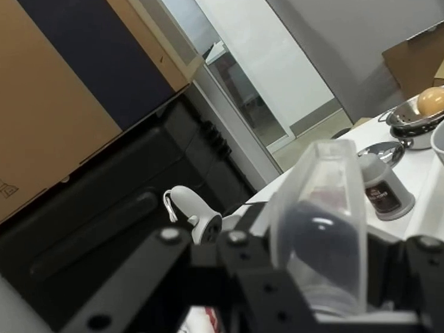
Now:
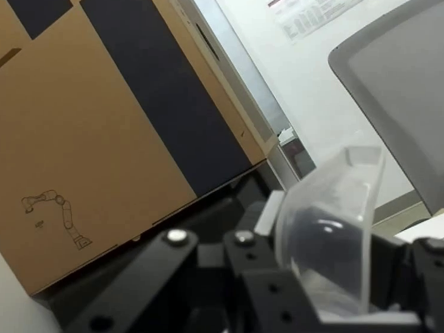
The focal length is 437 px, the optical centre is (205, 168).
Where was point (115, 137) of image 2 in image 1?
[24, 75]
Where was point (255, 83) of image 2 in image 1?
out of view
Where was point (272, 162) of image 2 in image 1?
[200, 83]
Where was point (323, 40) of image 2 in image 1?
out of view
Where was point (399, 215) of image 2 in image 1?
[325, 121]
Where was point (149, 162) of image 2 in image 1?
[66, 99]
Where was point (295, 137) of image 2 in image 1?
[225, 51]
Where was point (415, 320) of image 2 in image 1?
on the gripper
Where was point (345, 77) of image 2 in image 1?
out of view
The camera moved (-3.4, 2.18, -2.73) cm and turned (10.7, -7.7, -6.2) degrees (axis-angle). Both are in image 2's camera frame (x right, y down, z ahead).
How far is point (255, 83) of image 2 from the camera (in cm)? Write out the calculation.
In image 1: out of view, so can't triangulate
Estimated depth ≈ 362.8 cm
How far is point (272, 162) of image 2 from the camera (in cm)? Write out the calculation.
In image 1: (200, 83)
Lens distortion: small
Without the rotation = (200, 83) rotated by (-10.7, 7.7, 6.2) degrees = (263, 168)
Disparity in x = 263 − 272 = -9 px, too small to triangulate
Estimated depth ≈ 136.2 cm
